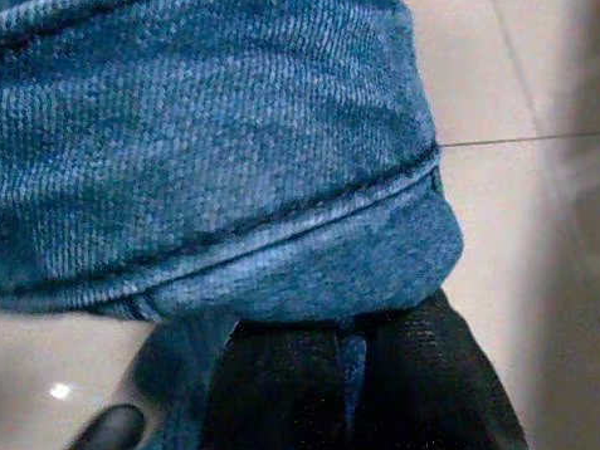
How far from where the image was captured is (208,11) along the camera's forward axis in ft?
0.210

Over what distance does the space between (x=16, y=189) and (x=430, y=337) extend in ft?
0.181

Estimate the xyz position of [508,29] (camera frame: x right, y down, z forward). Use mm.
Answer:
(371, -348, 888)

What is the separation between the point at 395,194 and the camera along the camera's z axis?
0.062m

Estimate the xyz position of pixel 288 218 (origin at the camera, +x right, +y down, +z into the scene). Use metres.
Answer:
(-0.001, -0.001, 0.061)

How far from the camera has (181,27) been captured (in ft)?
0.213

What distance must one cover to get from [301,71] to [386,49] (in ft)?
0.042

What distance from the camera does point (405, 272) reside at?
0.066 meters

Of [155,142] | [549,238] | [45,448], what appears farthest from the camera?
[549,238]

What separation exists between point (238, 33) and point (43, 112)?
0.027 m

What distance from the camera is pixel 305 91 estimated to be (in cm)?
6.1

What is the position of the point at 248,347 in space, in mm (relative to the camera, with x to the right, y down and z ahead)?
(-7, 16, 66)

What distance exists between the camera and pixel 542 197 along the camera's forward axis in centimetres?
83.3

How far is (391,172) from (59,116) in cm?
4.2

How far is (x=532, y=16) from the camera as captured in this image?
35.69 inches

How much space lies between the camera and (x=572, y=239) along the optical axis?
0.831 metres

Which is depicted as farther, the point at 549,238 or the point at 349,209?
the point at 549,238

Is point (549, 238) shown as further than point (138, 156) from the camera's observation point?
Yes

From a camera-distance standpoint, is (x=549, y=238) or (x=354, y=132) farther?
(x=549, y=238)

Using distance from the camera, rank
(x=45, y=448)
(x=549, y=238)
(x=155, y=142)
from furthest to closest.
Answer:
(x=549, y=238), (x=45, y=448), (x=155, y=142)

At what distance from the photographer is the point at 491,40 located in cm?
87.2

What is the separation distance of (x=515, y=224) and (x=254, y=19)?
0.826 meters

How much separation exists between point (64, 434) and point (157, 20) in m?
0.632
